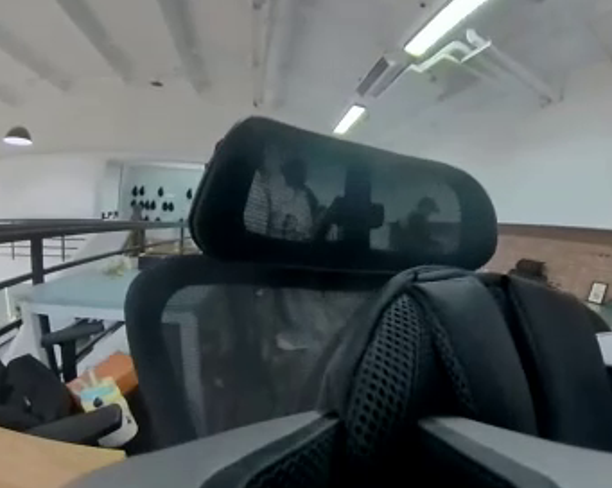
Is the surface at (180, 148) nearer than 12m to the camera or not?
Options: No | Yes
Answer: Yes
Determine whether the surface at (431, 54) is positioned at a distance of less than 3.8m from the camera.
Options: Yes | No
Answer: Yes
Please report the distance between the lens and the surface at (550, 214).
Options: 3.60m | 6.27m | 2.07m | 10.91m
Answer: 2.07m
